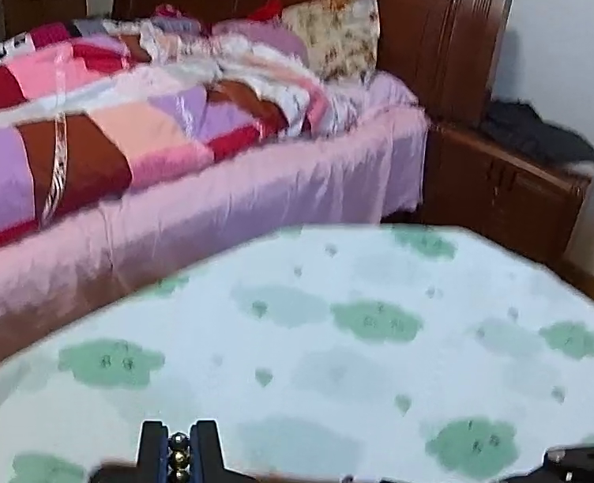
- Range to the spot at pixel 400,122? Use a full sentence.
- The range from the camera to the spot at pixel 400,122 is 1.434 m.
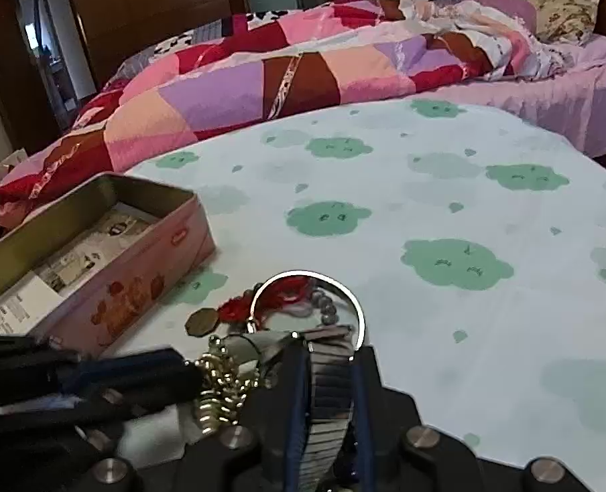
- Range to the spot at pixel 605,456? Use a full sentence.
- The range from the camera to the spot at pixel 605,456 is 0.118 m.
